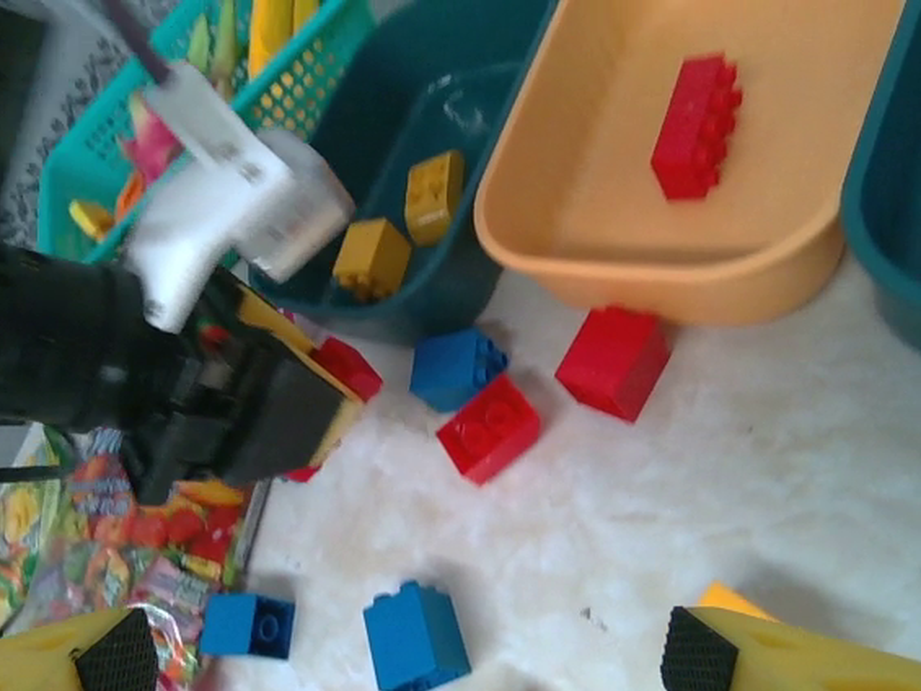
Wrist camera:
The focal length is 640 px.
Which way would a fan aimed from the larger blue brick near (416, 642) at the smaller blue brick near (246, 623) push the air, left or right as seen by the camera?
left
Which direction, right or left from the camera's perspective, does the smaller blue brick near (246, 623) travel if someone pushes it directly away from the larger blue brick near (416, 642)?
left
